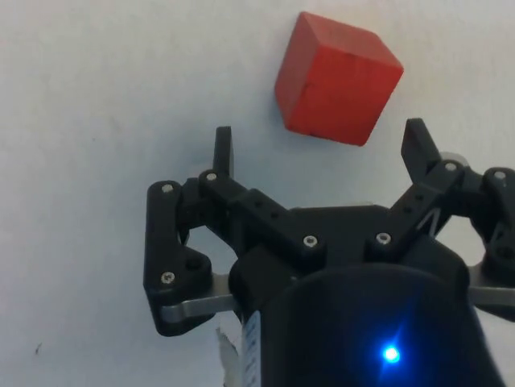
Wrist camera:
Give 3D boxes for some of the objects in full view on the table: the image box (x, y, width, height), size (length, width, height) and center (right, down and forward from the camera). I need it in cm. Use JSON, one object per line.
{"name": "red cube", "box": [275, 12, 128, 134], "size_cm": [4.8, 4.7, 5.2], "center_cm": [4.0, -6.5, 27.2]}

